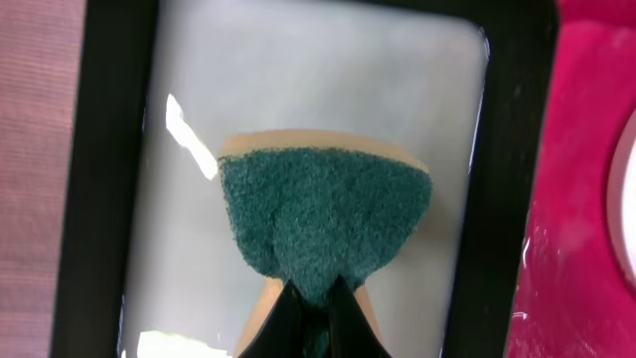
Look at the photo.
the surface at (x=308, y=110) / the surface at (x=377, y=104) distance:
1.4 inches
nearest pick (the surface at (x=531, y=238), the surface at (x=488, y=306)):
The surface at (x=488, y=306)
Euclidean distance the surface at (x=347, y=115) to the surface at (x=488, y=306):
4.4 inches
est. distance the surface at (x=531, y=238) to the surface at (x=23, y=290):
10.8 inches
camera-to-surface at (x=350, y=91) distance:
6.6 inches
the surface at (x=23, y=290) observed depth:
6.8 inches
